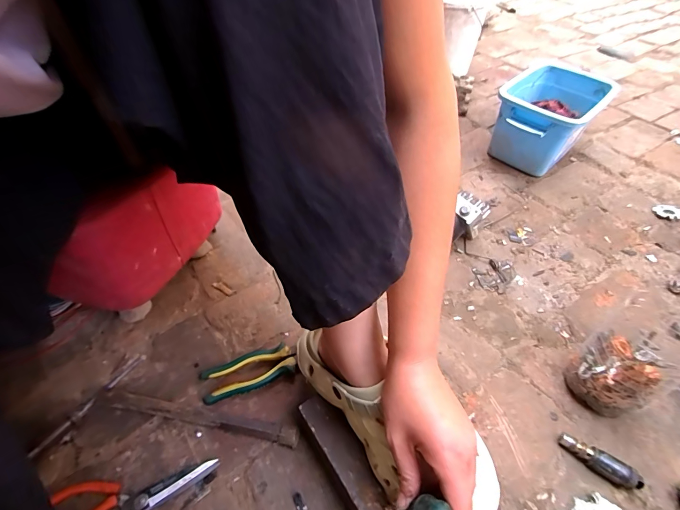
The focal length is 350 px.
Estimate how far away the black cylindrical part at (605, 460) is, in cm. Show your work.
Endpoints: (557, 437), (643, 486)
Real size ≈ 12.2 cm
Size in pixels = √((643 − 557)² + (486 − 437)²) = 99 px
Depth = focal length × real size / size in pixels = 350 × 12.2 / 99 = 43.1 cm
